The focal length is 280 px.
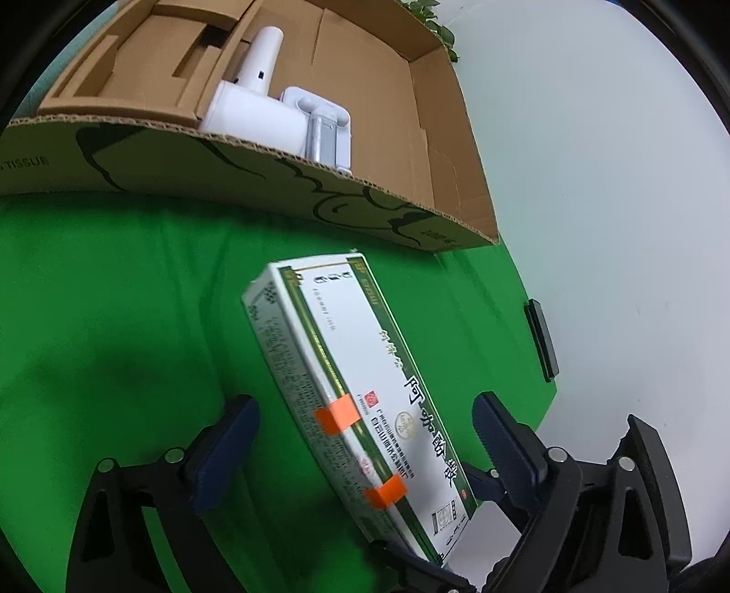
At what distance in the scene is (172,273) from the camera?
0.11 metres

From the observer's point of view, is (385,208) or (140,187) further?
(385,208)

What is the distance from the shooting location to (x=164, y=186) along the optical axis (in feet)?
0.34

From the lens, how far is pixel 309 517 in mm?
111

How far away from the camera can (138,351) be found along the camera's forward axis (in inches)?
3.49

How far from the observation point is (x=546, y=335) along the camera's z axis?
19.39 inches

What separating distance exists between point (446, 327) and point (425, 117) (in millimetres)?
269

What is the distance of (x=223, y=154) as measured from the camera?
0.293 feet

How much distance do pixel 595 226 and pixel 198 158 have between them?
27.63 inches

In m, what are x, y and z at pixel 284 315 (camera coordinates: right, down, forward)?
(-0.031, 0.001, 0.104)

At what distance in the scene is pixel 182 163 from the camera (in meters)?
0.09

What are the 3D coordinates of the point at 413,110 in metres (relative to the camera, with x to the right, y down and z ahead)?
(0.063, -0.263, 0.290)

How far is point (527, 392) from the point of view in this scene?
36.0 centimetres

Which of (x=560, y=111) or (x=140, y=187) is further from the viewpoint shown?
(x=560, y=111)

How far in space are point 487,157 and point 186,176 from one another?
0.77 meters

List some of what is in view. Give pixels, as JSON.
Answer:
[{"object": "medicine box", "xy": [365, 388]}]

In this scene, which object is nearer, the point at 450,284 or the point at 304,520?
the point at 304,520

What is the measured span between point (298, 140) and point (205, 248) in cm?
7.3
